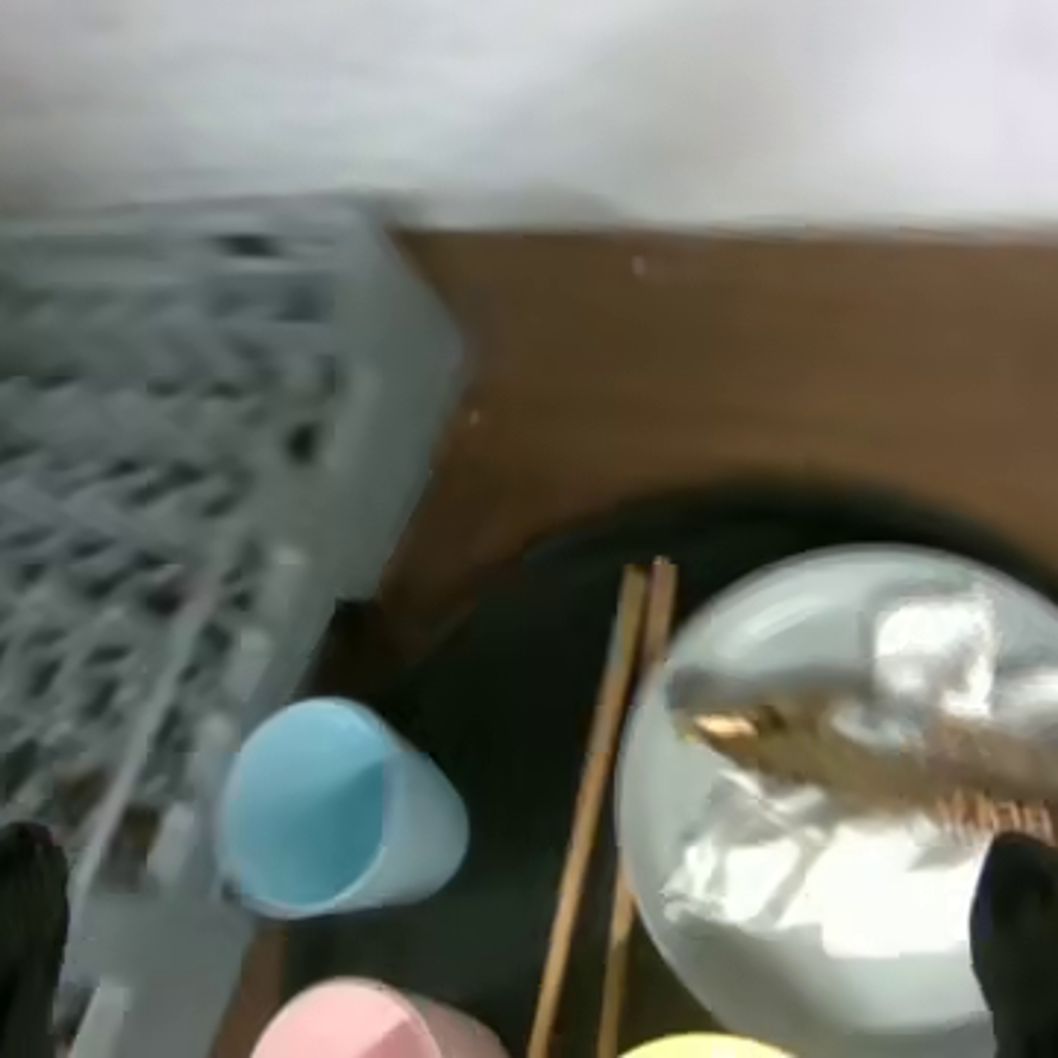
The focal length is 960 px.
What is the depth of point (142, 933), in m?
0.381
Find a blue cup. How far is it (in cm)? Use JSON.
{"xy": [342, 827], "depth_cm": 38.7}
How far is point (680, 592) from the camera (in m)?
0.415
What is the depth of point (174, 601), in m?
0.516
